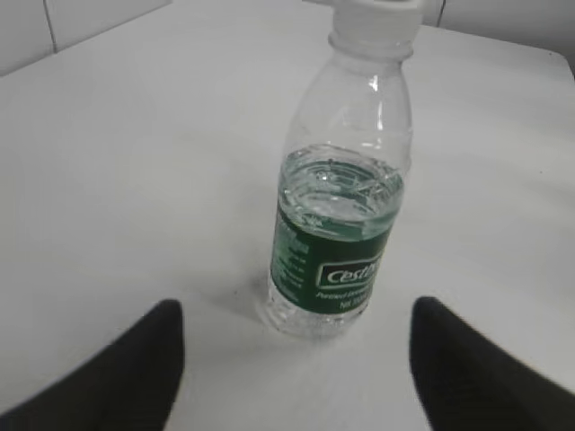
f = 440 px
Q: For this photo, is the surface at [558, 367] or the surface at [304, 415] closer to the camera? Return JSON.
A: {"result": "surface at [304, 415]"}
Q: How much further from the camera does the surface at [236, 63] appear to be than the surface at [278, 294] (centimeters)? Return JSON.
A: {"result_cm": 28.8}
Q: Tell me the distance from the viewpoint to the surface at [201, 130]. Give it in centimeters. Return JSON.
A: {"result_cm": 39.3}
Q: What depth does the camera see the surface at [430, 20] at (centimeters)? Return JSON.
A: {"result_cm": 76.7}
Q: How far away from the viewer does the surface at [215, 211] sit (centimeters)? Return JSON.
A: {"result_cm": 31.0}
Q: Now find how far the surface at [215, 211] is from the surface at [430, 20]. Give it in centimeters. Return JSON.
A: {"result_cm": 63.2}
